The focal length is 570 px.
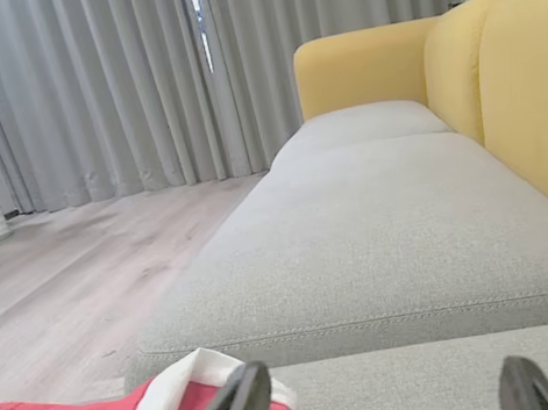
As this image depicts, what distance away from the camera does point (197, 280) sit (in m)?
0.72

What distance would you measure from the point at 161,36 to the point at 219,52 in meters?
0.33

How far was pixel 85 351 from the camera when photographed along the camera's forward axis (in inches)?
59.97

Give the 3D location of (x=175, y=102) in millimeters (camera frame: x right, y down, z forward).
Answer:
(-557, -574, 3718)

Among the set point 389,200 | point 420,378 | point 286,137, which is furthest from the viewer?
point 286,137

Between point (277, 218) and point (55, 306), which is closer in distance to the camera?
point (277, 218)

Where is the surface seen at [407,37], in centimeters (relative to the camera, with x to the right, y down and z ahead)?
(58.0, -71.1, 260.5)

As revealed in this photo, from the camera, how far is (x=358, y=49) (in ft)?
8.78

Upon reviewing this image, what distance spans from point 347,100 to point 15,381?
184.0cm

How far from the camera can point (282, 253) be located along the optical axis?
71.0cm

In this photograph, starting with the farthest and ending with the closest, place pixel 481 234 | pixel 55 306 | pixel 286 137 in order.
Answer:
pixel 286 137
pixel 55 306
pixel 481 234

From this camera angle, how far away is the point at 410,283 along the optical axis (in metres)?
0.57

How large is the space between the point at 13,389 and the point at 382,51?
1.98 metres

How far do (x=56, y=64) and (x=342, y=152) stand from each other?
2854 mm

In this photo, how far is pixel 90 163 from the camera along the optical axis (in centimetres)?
387.6

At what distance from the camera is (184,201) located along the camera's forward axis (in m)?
3.24

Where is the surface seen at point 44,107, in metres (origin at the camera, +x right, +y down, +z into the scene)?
(-1.316, -0.538, 3.826)

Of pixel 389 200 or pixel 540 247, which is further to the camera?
pixel 389 200

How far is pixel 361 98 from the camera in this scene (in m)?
2.71

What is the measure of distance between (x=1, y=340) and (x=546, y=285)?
1.63 metres

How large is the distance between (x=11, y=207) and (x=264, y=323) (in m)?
3.76

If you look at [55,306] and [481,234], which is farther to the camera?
[55,306]

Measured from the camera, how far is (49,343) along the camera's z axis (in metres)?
1.64
